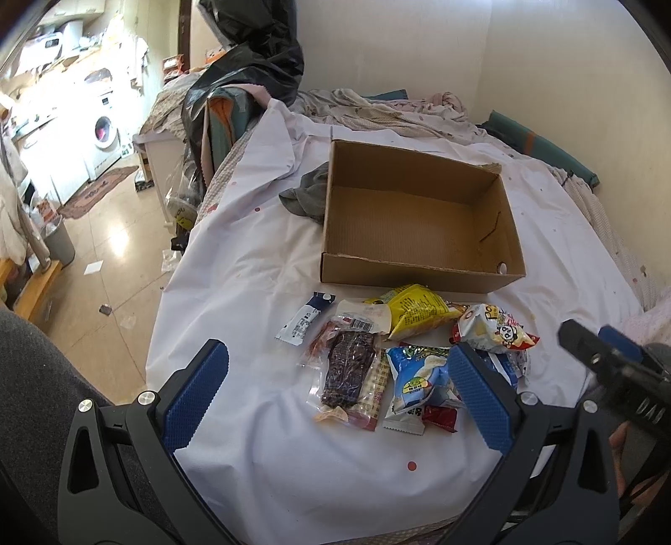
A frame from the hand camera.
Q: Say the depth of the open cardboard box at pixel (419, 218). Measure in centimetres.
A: 41.7
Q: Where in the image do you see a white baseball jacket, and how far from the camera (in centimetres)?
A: Not visible.
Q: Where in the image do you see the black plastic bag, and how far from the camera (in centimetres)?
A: (251, 63), 65.6 cm
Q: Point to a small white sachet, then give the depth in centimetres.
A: (303, 318), 28.3 cm
